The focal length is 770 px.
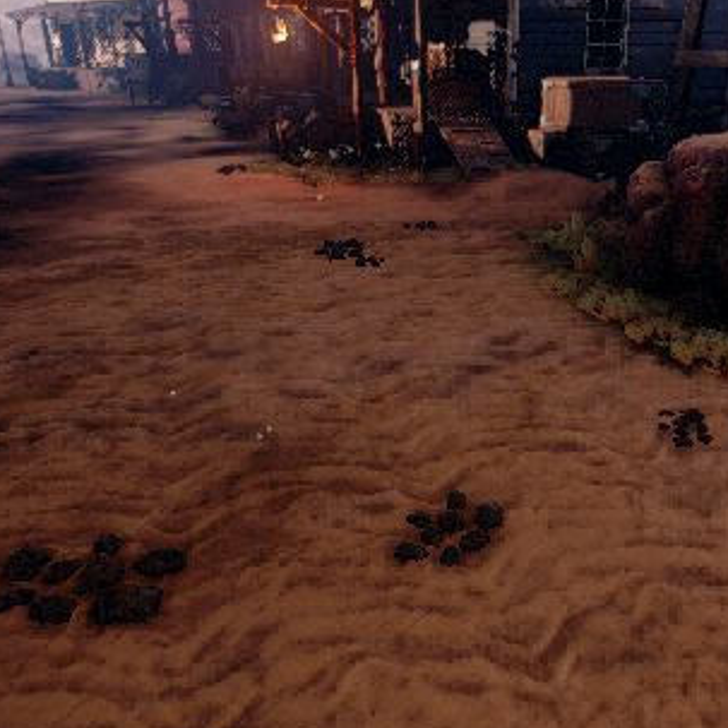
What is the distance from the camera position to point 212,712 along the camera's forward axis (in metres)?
3.10

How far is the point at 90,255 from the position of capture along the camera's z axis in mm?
9965

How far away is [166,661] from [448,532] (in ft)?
4.91

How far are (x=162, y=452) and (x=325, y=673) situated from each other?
90.8 inches

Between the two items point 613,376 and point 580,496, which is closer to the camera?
point 580,496

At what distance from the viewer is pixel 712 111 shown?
1562 cm

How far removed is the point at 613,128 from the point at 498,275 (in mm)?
6445

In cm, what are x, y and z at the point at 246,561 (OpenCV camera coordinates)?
(-57, 100, 400)

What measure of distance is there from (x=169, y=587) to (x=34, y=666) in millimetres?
643

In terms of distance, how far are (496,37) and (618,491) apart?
1291 centimetres

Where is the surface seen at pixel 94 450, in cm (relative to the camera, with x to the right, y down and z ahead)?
(-168, 56, 522)

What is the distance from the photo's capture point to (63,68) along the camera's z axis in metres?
43.4

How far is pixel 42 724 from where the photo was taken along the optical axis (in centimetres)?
316

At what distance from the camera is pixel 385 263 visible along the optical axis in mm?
9131

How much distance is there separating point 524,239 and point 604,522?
638 cm

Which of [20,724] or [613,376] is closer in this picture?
[20,724]

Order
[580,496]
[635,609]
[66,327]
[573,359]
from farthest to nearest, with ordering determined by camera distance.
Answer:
[66,327], [573,359], [580,496], [635,609]

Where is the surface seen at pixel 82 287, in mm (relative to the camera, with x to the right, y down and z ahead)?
(-2928, -816, 8759)

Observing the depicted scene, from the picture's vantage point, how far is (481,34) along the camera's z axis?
15.7m

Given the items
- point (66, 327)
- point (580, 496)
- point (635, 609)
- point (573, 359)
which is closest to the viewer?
point (635, 609)

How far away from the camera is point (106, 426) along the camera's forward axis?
559 centimetres

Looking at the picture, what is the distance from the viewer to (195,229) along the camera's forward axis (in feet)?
36.7

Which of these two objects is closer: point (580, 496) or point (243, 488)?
point (580, 496)
